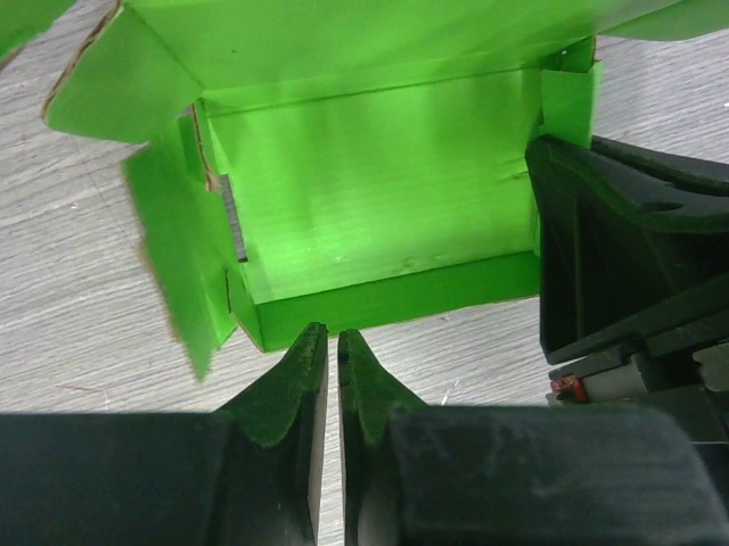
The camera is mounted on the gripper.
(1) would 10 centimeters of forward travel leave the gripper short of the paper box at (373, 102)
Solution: No
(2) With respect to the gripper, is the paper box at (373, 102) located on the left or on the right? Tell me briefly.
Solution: Going by the photo, right.
